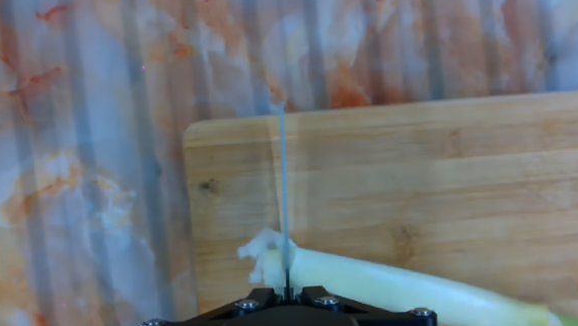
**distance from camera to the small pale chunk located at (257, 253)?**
Approx. 29.5 centimetres.

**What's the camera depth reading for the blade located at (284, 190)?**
Approx. 29.6 centimetres.

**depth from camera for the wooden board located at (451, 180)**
Approx. 29.9 centimetres.

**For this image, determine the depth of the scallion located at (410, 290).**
Approx. 28.3 centimetres.

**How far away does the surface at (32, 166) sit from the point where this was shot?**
Approx. 31.0 centimetres.

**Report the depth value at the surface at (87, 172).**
Approx. 31.1 centimetres.

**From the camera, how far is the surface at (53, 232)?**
Approx. 31.0 centimetres.

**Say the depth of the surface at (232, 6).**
Approx. 31.3 centimetres.

